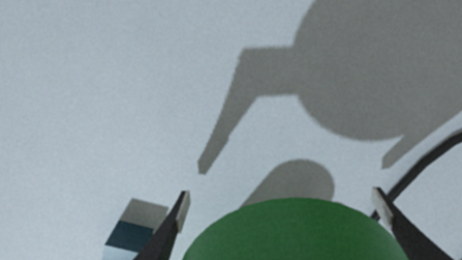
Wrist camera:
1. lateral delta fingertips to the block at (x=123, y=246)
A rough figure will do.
left: 9 centimetres
